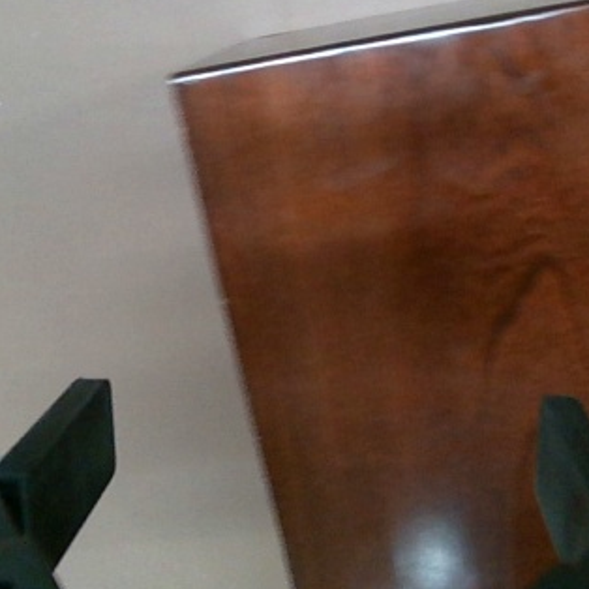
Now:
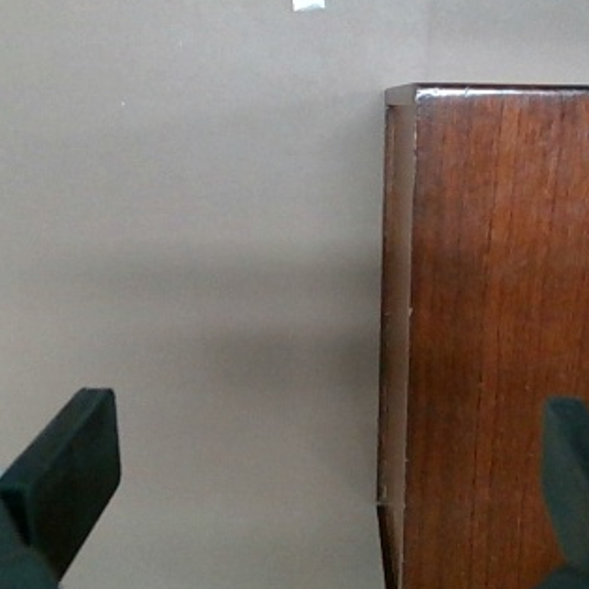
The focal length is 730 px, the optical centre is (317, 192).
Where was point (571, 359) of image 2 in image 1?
[394, 323]
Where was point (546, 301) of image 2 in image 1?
[356, 270]
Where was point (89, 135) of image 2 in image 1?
out of view
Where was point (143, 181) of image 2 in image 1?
[34, 176]
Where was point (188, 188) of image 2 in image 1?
[78, 176]
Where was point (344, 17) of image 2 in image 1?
out of view
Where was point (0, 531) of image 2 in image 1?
on the gripper
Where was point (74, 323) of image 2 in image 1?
[8, 319]
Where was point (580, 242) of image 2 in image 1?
[378, 207]
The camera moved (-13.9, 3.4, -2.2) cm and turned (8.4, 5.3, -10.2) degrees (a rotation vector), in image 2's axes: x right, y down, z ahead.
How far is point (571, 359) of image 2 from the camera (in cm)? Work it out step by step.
Same point in image 1: (394, 323)
Lens distortion: small
Without the rotation = (394, 323) rotated by (-8.4, -5.3, 10.2) degrees = (293, 442)
Shift in x = 293 - 571 = -278 px
Pixels from centre = 293 - 317 = -24 px
Depth = (focal length * move right - pixels from centre * move ahead) / shift = (730 * (-13.9) - (-24) * (-2.2)) / (-278) = (-10147 - 52.8) / (-278) = -10199.8 / (-278) = 36.7 cm
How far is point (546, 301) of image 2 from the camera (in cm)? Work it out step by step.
Same point in image 1: (356, 270)
Lens distortion: small
Without the rotation = (356, 270) rotated by (-8.4, -5.3, 10.2) degrees = (264, 380)
Shift in x = 264 - 546 = -282 px
Pixels from centre = 264 - 317 = -53 px
Depth = (focal length * move right - pixels from centre * move ahead) / shift = (730 * (-13.9) - (-53) * (-2.2)) / (-282) = (-10147 - 116.6) / (-282) = -10263.6 / (-282) = 36.4 cm
